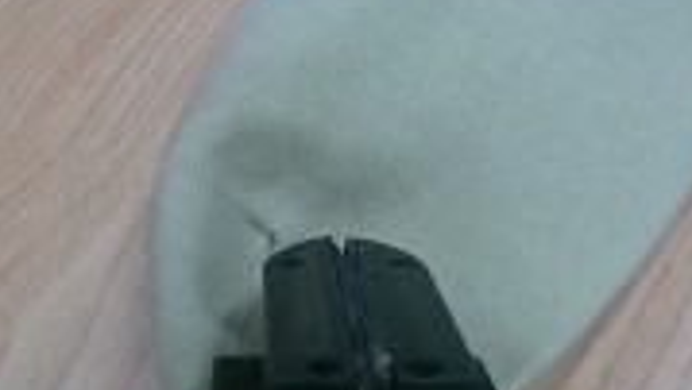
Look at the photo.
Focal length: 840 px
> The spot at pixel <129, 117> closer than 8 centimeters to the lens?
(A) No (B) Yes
A
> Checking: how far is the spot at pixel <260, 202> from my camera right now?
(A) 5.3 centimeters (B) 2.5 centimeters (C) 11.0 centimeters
C
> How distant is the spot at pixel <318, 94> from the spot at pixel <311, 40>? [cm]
1.2 centimeters
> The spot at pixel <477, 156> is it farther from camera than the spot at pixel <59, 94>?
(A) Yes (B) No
B
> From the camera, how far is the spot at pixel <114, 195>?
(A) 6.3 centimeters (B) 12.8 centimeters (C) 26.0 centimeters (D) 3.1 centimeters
B
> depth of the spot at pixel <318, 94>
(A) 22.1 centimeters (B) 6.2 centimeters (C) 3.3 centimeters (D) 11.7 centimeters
D
